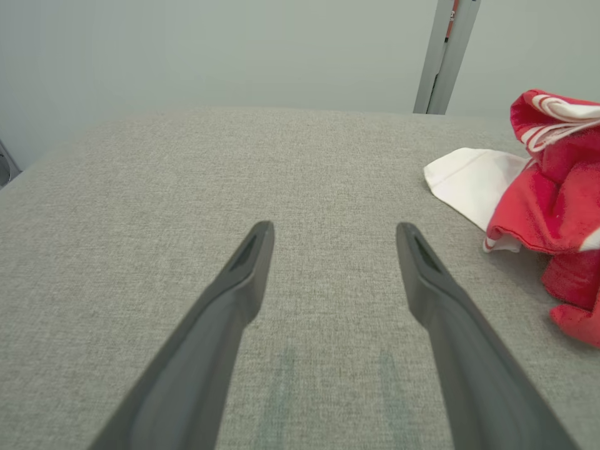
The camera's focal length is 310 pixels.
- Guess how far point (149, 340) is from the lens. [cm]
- I'd estimate 16.5cm.
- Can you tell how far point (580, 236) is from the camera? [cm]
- 14.2cm or so.
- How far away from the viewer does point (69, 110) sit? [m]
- I'd estimate 0.694m.
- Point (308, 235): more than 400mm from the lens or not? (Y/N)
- N
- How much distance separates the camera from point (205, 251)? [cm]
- It's roughly 20.4cm from the lens.
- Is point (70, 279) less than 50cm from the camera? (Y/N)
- Y
